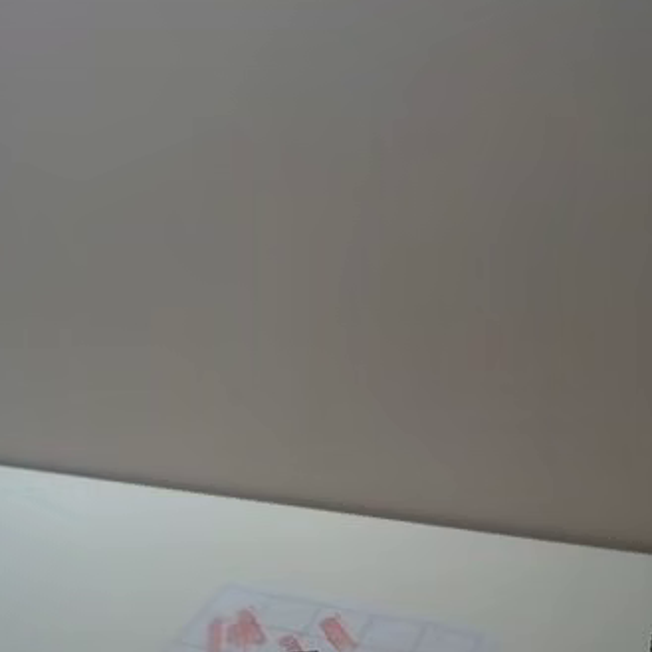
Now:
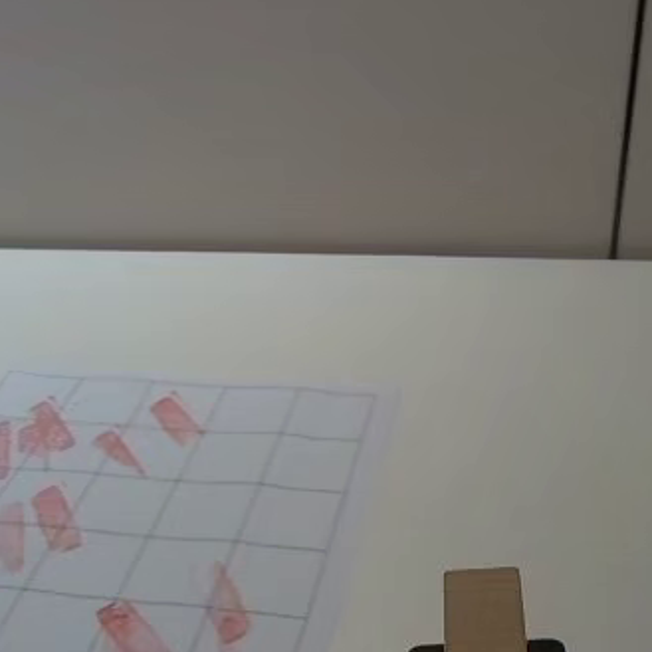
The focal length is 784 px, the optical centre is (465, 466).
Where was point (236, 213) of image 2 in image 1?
[394, 493]
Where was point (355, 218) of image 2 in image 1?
[478, 507]
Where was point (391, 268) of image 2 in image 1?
[500, 545]
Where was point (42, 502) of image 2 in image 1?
out of view
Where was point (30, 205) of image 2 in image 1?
[251, 471]
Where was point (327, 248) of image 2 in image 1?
[454, 525]
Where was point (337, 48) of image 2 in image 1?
[485, 399]
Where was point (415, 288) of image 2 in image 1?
[516, 561]
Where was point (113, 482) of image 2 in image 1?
out of view
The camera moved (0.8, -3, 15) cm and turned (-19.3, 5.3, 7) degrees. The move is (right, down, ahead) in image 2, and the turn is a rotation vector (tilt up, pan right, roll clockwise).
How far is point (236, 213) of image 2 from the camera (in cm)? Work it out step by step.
In image 1: (394, 493)
Lens distortion: small
Corrected for the turn = (394, 493) rotated by (19.3, -5.3, -7) degrees = (302, 234)
Shift in x = 302 - 236 = 66 px
Pixels from centre = 302 - 465 = -163 px
Depth = (focal length * move right - pixels from centre * move ahead) / shift = (784 * 0.8 - (-163) * 15) / 66 = (627.2 - (-2445)) / 66 = 3072.2 / 66 = 46.5 cm
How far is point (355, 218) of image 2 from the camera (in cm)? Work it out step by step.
In image 1: (478, 507)
Lens distortion: small
Corrected for the turn = (478, 507) rotated by (19.3, -5.3, -7) degrees = (392, 239)
Shift in x = 392 - 355 = 37 px
Pixels from centre = 392 - 465 = -73 px
Depth = (focal length * move right - pixels from centre * move ahead) / shift = (784 * 0.8 - (-73) * 15) / 37 = (627.2 - (-1095)) / 37 = 1722.2 / 37 = 46.5 cm
